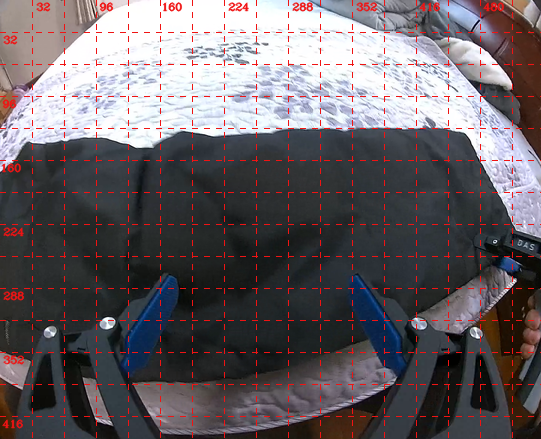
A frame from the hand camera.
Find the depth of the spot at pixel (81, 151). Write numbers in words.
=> sixteen centimetres
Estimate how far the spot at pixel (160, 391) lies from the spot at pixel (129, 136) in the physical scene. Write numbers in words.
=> twenty-seven centimetres
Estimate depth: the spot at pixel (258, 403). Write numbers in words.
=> thirteen centimetres
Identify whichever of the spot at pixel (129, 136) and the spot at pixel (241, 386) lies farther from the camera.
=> the spot at pixel (129, 136)
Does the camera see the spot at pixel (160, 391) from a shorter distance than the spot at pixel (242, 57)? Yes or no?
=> yes
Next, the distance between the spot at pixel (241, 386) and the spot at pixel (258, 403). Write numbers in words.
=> two centimetres
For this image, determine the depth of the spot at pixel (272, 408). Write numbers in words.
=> thirteen centimetres
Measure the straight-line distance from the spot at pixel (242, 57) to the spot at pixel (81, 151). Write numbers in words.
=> thirty-two centimetres
